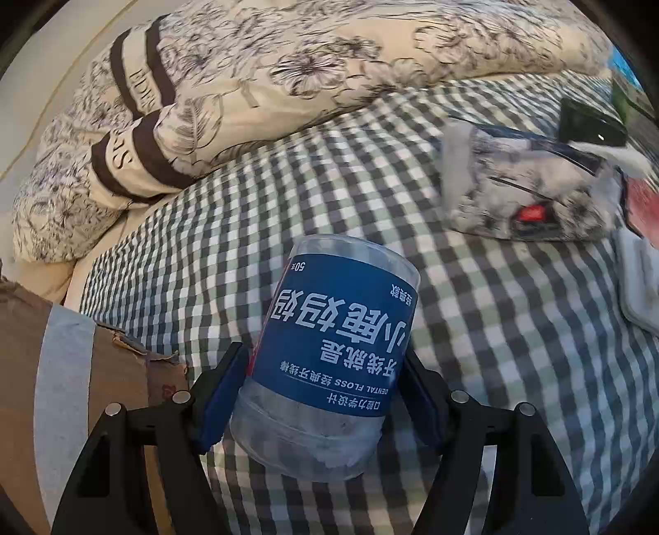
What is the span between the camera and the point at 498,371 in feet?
0.297

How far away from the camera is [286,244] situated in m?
0.169

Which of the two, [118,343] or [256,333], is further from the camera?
[256,333]

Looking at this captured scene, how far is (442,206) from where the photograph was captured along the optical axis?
136 mm

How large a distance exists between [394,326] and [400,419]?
5.2cm

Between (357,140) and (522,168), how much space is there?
0.137m

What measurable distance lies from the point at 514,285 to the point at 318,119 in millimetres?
221

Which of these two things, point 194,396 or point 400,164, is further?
point 400,164

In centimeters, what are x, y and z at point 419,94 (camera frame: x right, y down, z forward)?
(9.6, -18.1, 18.1)

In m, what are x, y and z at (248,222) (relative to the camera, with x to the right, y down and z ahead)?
(-0.057, -0.048, 0.194)

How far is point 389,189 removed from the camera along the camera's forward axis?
15.7 centimetres

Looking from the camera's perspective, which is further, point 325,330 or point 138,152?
point 138,152

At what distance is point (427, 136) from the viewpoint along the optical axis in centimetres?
16.4

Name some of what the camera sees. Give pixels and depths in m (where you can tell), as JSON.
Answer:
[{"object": "tissue pack", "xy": [531, 185]}, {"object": "cardboard box", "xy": [82, 391]}, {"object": "checked sheet", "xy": [474, 329], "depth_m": 0.104}, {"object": "floss tub", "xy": [330, 350], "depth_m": 0.078}]

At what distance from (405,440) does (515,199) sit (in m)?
0.129

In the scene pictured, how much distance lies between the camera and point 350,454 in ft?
0.234

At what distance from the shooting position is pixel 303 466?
0.071m

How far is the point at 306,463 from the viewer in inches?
2.77
